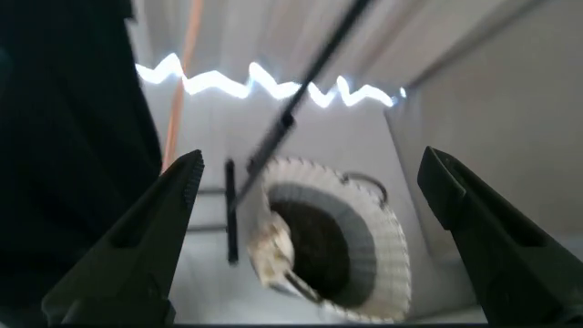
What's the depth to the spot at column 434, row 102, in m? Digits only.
1.329
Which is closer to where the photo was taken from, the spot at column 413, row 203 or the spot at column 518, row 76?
spot at column 518, row 76
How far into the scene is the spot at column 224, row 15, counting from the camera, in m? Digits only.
0.954
